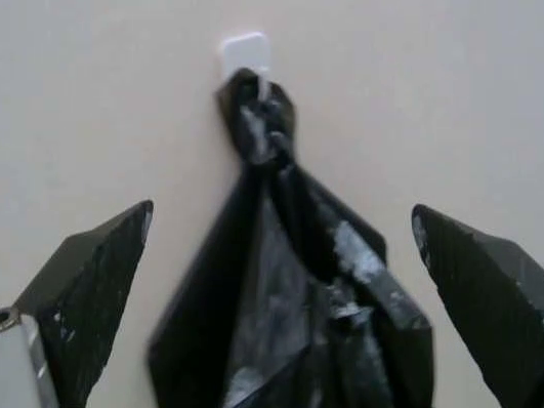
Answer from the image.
how far away is point (x=442, y=14) from the white hook at pixel (x=244, y=52)
Tell me briefly.
Answer: Around 28.2 centimeters.
Which has more distance from the camera: point (x=442, y=14) or the white hook at pixel (x=244, y=52)? Tell me briefly.
Answer: Farther: point (x=442, y=14)
How far is point (x=448, y=237) from where the picture was taken? Tell me briefly.
Answer: The camera is 10.8 centimeters from point (x=448, y=237).
What distance separates point (x=399, y=3) from the camera? Tell me briefly.
Answer: Its depth is about 41.3 centimeters.
Looking at this photo, would you say point (x=273, y=30) is nearer to the camera than point (x=152, y=140)? Write 1 for yes and 0 for no.
Answer: 0
Determine whether point (x=470, y=173) is located at a distance greater than 71 centimeters from the camera. Write 1 for yes and 0 for no.
Answer: 0
